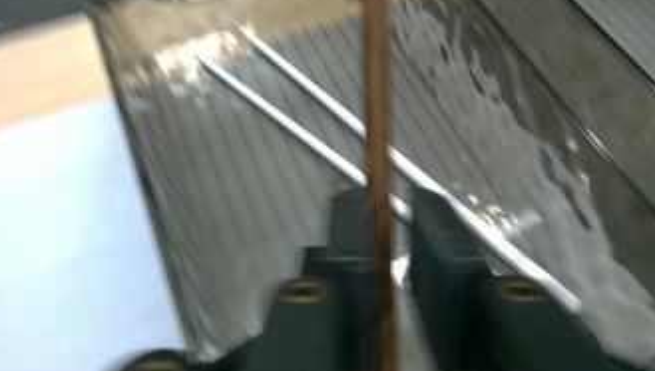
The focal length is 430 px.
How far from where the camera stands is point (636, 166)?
0.178 m

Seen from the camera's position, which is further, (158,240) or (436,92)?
(436,92)

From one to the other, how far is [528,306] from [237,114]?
0.208 m

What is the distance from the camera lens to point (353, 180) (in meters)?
0.225

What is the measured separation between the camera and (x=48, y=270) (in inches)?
8.27

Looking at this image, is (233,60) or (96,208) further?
(233,60)

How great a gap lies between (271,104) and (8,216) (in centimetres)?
14.4

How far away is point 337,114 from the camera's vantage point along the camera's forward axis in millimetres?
242

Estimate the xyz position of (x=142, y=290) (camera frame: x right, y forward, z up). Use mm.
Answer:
(-86, 205, -49)

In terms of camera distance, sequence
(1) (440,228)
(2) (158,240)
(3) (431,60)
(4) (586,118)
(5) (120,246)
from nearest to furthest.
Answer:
(1) (440,228), (2) (158,240), (4) (586,118), (5) (120,246), (3) (431,60)

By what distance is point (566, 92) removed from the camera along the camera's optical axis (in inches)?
7.91

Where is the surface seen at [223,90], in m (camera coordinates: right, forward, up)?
(-0.059, 0.254, 0.055)

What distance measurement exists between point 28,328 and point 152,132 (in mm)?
106

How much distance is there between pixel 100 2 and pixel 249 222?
0.123 metres

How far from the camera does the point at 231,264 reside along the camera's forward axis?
0.207m

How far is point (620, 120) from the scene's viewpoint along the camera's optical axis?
0.585ft

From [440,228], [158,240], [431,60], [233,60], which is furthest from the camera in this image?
[233,60]

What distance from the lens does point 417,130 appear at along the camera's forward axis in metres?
0.239

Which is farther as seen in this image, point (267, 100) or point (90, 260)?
point (267, 100)

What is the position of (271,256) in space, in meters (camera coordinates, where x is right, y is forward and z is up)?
(-0.026, 0.208, -0.034)

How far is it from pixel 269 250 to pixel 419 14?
147 mm

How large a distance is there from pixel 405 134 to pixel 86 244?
172mm

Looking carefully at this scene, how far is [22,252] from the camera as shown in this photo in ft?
0.703
